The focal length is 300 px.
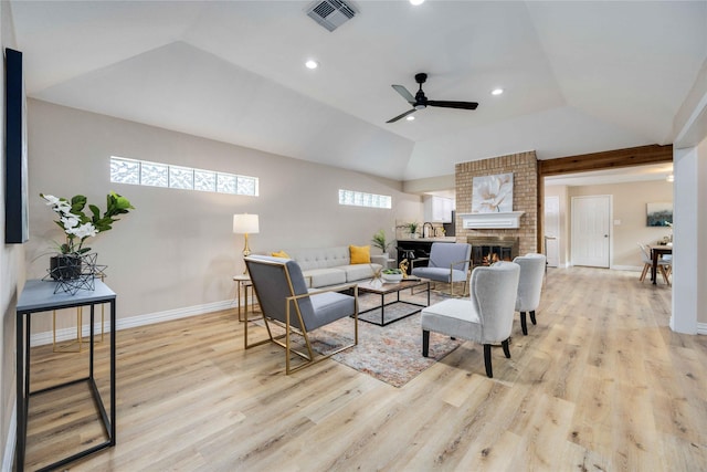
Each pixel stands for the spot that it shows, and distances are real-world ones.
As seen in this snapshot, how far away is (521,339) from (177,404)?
10.5ft

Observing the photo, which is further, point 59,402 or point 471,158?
point 471,158

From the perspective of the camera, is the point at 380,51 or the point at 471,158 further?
the point at 471,158

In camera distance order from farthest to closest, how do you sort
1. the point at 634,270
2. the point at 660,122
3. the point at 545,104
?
1. the point at 634,270
2. the point at 545,104
3. the point at 660,122

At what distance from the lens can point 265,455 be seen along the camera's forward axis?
1.61 meters

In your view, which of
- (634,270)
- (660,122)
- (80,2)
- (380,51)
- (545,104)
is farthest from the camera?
(634,270)

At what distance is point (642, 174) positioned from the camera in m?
7.36

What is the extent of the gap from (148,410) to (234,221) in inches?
99.1

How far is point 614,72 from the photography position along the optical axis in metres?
2.84

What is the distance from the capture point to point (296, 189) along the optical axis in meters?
5.45

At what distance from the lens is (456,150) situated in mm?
6297

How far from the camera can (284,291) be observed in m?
2.53

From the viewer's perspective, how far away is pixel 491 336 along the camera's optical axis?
7.96 ft

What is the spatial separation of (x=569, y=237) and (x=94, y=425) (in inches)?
431

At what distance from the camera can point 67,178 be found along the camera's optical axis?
3.25 m

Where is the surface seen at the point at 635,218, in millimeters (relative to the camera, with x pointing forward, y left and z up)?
(8172, -7617, 477)

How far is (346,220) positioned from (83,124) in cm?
428

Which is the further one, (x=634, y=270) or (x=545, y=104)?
(x=634, y=270)

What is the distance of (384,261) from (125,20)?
16.6ft

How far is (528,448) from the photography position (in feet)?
5.41

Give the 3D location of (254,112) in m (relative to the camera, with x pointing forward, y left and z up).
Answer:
(4.12, 1.34, 1.68)

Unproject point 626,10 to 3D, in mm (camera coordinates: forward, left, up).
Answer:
(1964, -1773, 1462)

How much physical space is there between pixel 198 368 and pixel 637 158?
7006mm
